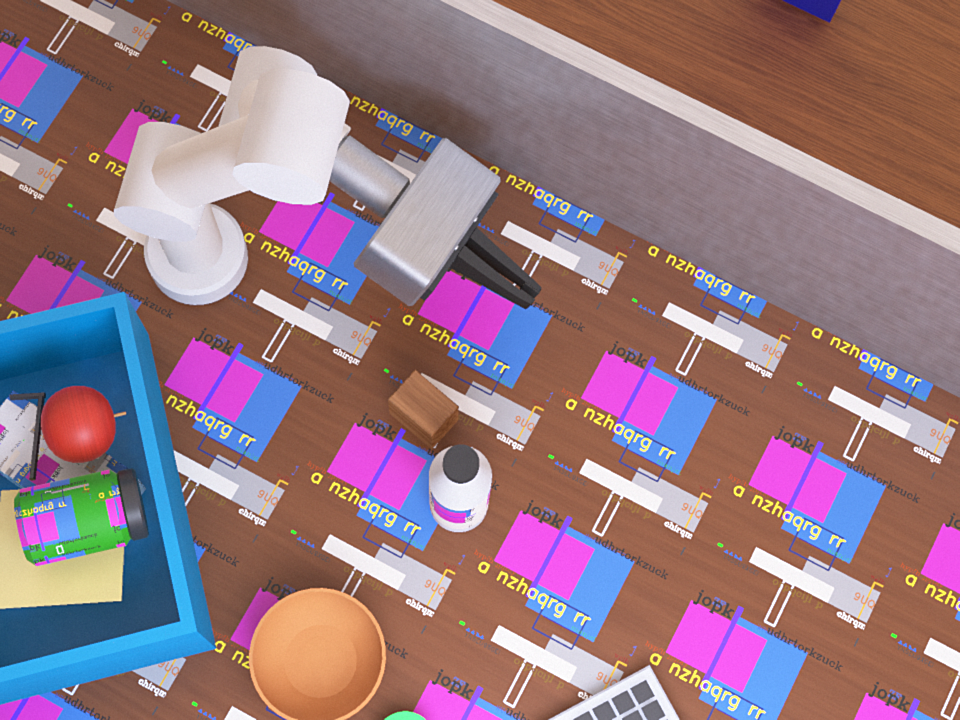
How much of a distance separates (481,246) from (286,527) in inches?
12.13

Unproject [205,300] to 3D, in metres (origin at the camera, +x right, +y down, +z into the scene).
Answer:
(-0.255, -0.055, 1.499)

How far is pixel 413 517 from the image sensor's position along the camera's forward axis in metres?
1.458

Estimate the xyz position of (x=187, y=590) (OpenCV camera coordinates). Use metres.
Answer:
(-0.238, 0.188, 1.315)

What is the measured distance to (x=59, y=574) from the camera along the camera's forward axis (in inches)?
52.94

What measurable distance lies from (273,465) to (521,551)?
23.9 cm

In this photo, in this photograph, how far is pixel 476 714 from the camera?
55.48 inches

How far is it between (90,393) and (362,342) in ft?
0.886

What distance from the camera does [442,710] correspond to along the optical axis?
141.0cm

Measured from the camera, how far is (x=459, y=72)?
1.416m

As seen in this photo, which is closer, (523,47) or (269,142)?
(269,142)

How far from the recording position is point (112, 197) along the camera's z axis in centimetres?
154.1

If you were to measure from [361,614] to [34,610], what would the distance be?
290 millimetres

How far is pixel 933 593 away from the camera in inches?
57.07

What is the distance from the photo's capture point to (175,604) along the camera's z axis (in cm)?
142.8

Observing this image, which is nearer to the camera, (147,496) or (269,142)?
(269,142)

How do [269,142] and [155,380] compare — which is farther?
[155,380]

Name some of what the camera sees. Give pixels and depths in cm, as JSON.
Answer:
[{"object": "bowl", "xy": [317, 656], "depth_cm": 141.6}, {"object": "jar", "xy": [80, 516], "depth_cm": 130.3}]
